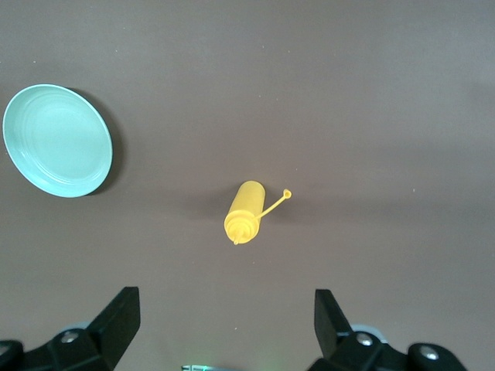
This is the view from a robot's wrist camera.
Q: Are the gripper and the yellow bottle aligned to within 0.88 inches? (yes/no)
A: Yes.
Q: Along the line the hand is pointing, how far ahead of the fingertips does the yellow bottle lie in inches?
A: 9.0
